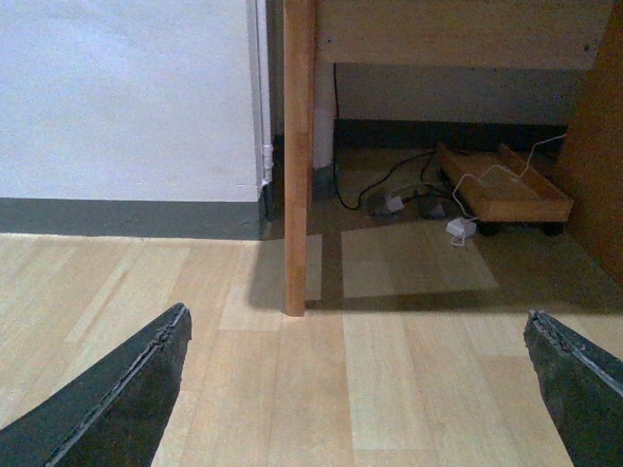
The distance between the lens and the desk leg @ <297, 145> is 26.2 in.
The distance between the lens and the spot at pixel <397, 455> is 23.4 in.
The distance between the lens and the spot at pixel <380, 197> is 50.6 in.
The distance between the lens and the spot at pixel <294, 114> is 25.3 in.
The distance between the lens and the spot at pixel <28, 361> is 29.1 in.
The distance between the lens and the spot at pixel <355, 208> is 48.0 in.
